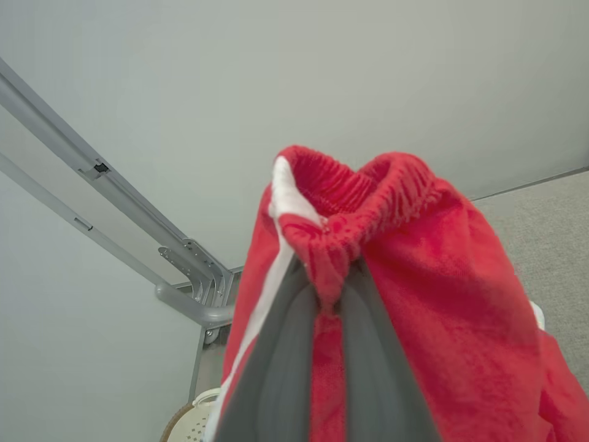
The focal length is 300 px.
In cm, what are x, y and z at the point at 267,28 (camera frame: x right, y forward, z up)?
(-3.9, 42.4, 27.8)

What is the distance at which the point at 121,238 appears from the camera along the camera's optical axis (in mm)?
642

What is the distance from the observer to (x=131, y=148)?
1.880 feet

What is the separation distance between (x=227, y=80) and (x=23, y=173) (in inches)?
14.05

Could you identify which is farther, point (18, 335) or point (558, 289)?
point (18, 335)

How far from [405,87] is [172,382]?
698mm

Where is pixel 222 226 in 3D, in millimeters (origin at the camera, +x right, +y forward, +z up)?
(-166, 713, -12)

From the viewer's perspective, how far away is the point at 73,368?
464 millimetres

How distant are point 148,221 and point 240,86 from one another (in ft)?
1.25

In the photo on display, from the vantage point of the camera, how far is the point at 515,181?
597mm

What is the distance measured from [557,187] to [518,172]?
1.228 ft

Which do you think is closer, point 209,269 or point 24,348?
point 24,348

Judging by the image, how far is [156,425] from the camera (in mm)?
546

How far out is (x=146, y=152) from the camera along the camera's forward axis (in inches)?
22.75

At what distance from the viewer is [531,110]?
487mm

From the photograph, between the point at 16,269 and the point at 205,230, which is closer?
the point at 16,269

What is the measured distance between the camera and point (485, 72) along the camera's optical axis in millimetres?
448

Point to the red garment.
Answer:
[453, 294]
